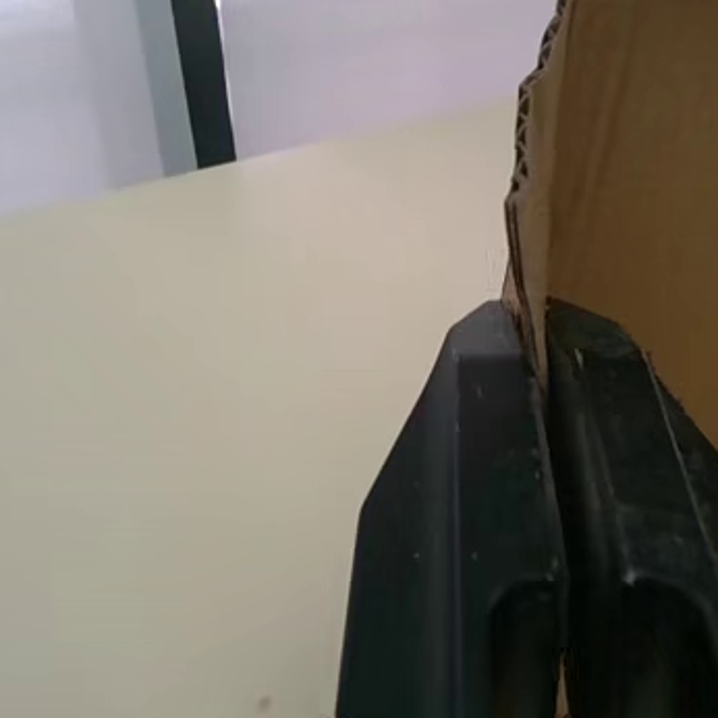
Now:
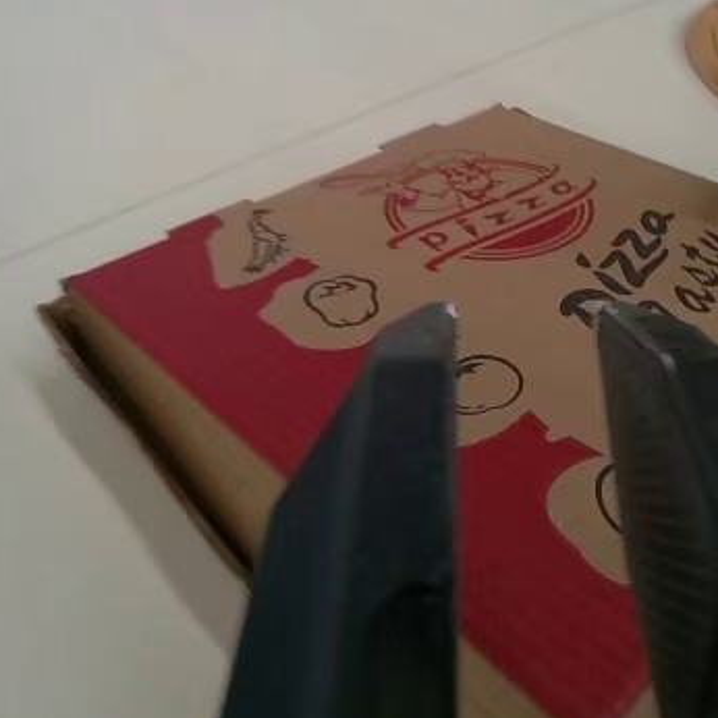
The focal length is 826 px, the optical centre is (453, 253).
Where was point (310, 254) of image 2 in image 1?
out of view
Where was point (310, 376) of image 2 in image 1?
out of view
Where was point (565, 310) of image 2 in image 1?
out of view
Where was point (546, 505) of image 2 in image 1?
out of view
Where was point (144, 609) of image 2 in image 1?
out of view
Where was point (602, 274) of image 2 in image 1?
out of view
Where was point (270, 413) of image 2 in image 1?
out of view
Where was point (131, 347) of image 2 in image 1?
out of view
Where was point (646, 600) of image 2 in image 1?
on the gripper
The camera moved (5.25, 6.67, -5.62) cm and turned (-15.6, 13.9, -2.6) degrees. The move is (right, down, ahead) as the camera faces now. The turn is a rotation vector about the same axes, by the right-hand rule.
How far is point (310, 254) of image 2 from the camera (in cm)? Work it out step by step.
In image 1: out of view, so can't triangulate
Estimated depth ≈ 23.8 cm
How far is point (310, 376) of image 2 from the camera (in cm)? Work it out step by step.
In image 1: out of view, so can't triangulate
Estimated depth ≈ 19.3 cm
